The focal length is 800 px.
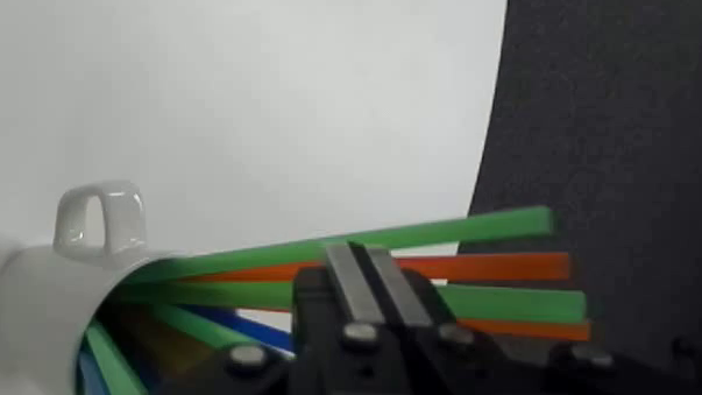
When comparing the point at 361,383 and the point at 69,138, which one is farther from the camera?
the point at 69,138

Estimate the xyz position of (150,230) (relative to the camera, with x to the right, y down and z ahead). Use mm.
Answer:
(-113, 19, 440)

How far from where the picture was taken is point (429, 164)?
2.079ft

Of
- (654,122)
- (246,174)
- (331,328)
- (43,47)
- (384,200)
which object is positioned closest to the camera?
(331,328)

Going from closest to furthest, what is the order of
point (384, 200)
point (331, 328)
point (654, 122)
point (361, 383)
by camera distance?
point (361, 383)
point (331, 328)
point (384, 200)
point (654, 122)

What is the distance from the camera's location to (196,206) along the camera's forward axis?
0.46 meters

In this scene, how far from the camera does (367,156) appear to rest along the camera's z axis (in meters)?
0.58

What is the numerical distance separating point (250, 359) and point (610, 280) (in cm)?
269.9

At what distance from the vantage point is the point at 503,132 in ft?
6.95

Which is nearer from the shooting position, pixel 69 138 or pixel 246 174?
pixel 69 138

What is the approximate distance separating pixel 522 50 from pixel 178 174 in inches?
70.98

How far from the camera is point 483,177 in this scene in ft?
6.81

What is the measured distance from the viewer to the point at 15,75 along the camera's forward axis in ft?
1.21

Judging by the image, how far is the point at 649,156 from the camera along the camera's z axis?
9.114 feet

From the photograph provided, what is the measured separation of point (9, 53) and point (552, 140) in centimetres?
206.2

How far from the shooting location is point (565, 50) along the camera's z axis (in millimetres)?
2301

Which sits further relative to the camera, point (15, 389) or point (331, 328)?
point (15, 389)

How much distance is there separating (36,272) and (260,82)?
0.20m

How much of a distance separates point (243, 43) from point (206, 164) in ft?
0.25

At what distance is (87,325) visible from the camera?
0.29 meters

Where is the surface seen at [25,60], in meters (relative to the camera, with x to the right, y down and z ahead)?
(-0.159, -0.068, 0.370)

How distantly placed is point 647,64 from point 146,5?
2.51m

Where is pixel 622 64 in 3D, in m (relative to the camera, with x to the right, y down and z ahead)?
(0.784, -0.394, 2.559)
